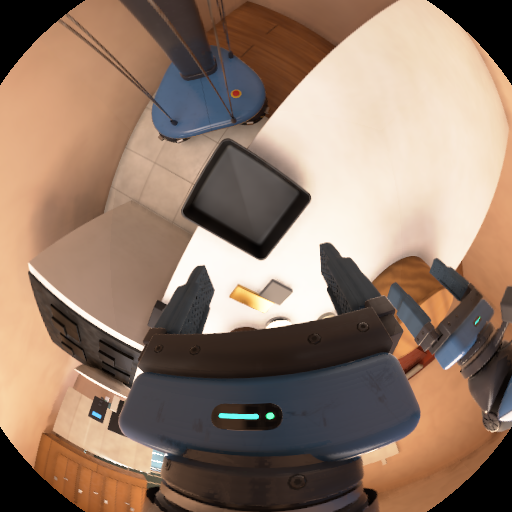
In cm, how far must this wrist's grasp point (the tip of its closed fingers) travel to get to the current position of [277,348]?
9.9

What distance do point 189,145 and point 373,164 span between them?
1050 mm

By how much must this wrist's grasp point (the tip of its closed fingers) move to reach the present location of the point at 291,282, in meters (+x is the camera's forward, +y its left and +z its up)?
(0.203, -0.063, -0.041)

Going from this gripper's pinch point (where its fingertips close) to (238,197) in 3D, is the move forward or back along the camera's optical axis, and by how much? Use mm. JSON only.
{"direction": "forward", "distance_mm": 117}

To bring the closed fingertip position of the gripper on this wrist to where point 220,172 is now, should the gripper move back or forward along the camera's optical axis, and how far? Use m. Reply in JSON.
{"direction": "forward", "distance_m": 0.097}

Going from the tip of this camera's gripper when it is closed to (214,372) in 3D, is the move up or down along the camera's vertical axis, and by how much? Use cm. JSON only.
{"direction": "down", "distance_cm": 2.7}

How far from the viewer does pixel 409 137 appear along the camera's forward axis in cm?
21.9

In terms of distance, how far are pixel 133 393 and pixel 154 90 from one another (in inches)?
54.98

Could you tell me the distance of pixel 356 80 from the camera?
17.6 centimetres

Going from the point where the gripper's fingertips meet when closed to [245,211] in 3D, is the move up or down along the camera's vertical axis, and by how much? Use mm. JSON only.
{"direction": "up", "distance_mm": 80}

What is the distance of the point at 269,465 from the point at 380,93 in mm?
429

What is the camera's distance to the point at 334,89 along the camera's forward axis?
0.623ft

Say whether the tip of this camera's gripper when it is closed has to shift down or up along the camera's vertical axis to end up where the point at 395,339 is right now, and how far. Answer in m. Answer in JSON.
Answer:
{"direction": "down", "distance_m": 0.024}

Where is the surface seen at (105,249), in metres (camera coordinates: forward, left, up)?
(0.631, 0.664, 0.029)

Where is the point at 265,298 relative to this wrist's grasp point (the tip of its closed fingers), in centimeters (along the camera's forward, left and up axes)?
(20.6, -1.2, -7.3)

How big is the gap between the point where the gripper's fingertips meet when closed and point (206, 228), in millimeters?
127

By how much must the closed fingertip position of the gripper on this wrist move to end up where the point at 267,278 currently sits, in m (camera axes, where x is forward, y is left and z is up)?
(0.195, -0.015, -0.032)

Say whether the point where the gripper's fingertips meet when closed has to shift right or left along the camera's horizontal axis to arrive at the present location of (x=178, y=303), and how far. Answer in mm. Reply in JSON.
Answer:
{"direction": "left", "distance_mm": 55}

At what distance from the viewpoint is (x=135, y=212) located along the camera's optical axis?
98.3 centimetres

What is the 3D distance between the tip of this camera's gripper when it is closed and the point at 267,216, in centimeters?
15.4
